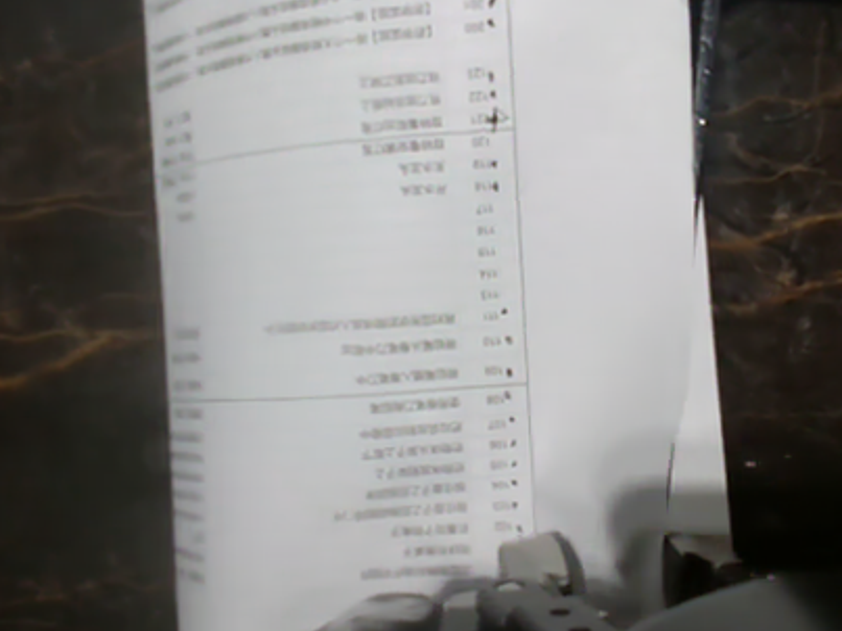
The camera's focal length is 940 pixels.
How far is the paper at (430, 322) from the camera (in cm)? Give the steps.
Real size ≈ 14.0 cm
Edges: (167, 335), (689, 310)
Apparent size = √((689 - 167)² + (335 - 310)²) = 523 px
Depth = focal length × real size / apparent size = 940 × 14.0 / 523 = 25.2 cm
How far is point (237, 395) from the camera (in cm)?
25.6
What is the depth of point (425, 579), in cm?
24.7
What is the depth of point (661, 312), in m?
0.24
